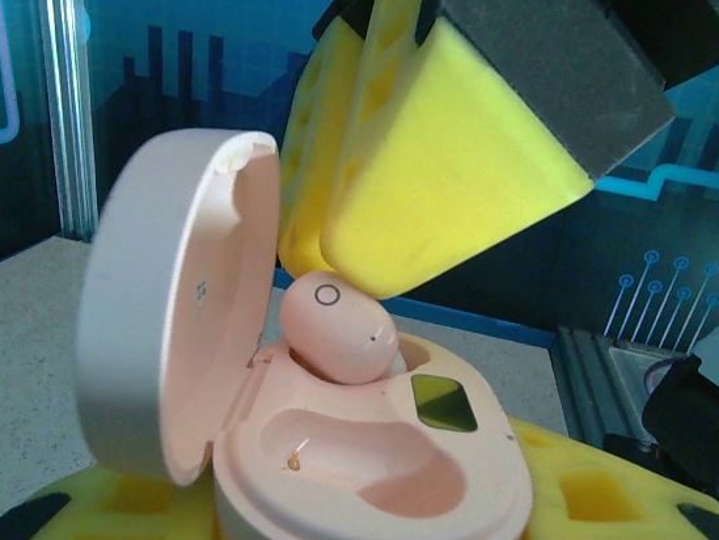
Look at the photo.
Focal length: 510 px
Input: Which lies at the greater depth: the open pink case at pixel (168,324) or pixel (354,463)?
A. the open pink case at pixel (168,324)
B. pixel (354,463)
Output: B. pixel (354,463)
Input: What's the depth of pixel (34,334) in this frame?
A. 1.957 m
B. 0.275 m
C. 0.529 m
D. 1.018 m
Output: C. 0.529 m
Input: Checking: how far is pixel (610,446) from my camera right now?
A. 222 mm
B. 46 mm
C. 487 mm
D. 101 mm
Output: C. 487 mm
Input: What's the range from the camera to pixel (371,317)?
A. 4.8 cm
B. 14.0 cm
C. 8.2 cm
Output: C. 8.2 cm
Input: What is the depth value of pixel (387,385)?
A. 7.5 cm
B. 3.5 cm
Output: A. 7.5 cm
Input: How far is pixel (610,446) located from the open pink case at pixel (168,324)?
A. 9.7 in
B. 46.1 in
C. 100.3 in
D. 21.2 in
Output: D. 21.2 in
